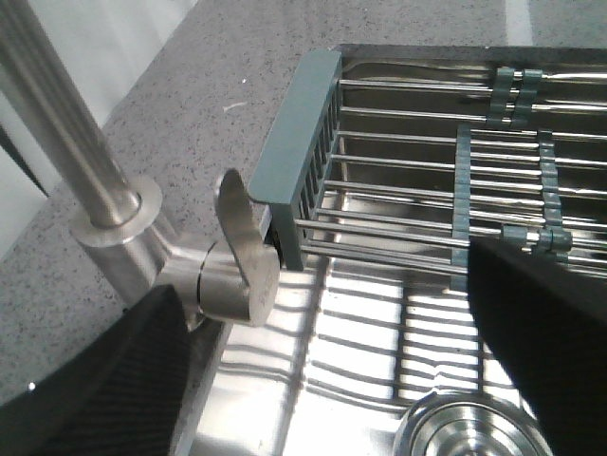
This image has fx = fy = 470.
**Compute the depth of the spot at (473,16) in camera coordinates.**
Approximately 454 millimetres.

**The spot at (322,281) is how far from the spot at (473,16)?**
293 millimetres or so.

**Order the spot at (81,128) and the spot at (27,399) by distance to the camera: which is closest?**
Should be the spot at (27,399).

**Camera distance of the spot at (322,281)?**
428 millimetres, roughly.

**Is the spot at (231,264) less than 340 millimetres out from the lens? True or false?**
True

